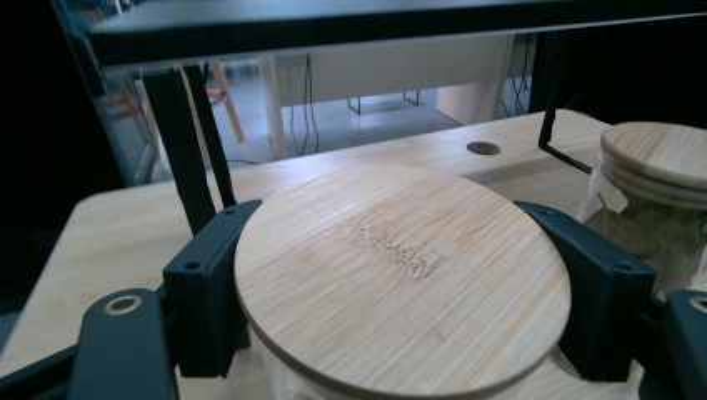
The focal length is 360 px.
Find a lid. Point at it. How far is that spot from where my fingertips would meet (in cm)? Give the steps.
Where the fingertips would meet: pixel (383, 224), depth ≈ 11.4 cm
Lid: pixel (401, 275), depth ≈ 7.1 cm
Forward = object depth - fingertip depth = 7.1 - 11.4 = -4.3 cm
Right of the fingertips ≈ 0.0 cm
Down from the fingertips ≈ 0.7 cm
Distance = √(forward² + right² + down²) = √((-4.3)² + 0.0² + 0.7²) = 4.4 cm
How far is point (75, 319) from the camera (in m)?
0.293
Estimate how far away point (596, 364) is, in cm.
7.1
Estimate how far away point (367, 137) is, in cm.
208.5
